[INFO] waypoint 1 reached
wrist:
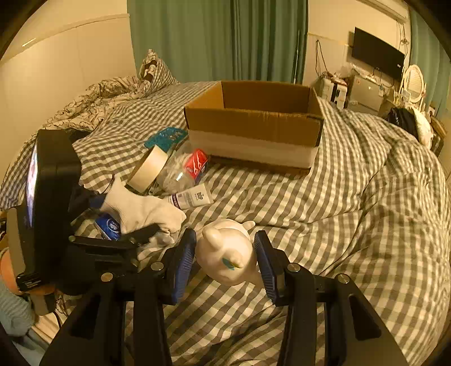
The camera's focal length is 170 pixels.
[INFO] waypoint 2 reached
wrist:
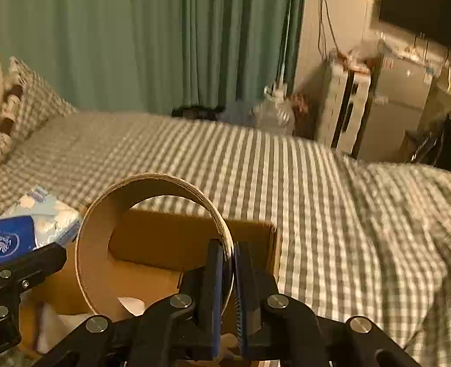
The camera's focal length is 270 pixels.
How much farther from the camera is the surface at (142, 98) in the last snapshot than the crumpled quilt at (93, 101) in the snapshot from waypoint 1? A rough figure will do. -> 43 inches
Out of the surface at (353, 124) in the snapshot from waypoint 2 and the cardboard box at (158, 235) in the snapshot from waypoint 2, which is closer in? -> the cardboard box at (158, 235) in the snapshot from waypoint 2
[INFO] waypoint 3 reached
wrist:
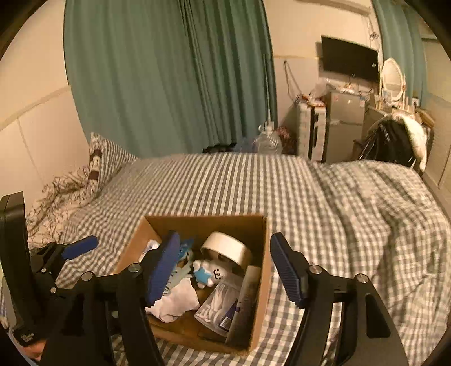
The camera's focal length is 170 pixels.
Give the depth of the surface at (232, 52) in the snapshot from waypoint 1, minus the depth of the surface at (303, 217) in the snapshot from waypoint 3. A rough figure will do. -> 54 inches
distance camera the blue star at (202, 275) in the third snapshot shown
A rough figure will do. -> 10 inches
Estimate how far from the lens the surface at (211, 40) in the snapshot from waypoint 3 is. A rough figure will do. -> 59 inches
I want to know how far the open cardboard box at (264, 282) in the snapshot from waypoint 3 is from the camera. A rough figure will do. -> 7 inches
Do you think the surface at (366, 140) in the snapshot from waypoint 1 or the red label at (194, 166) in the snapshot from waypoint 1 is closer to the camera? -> the red label at (194, 166) in the snapshot from waypoint 1
